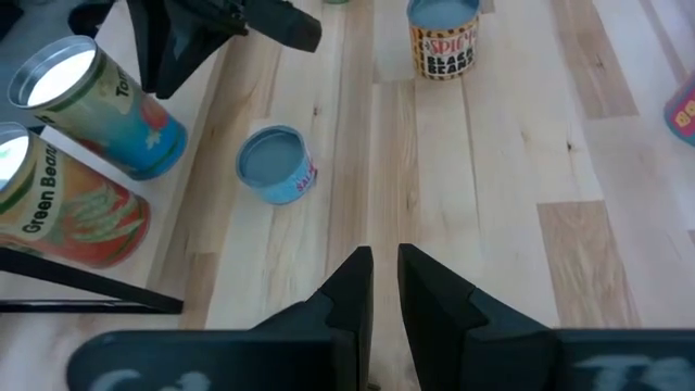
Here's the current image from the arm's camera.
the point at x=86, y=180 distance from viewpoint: 237 millimeters
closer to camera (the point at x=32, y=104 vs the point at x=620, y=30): the point at x=32, y=104
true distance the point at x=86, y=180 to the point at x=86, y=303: 114 millimeters
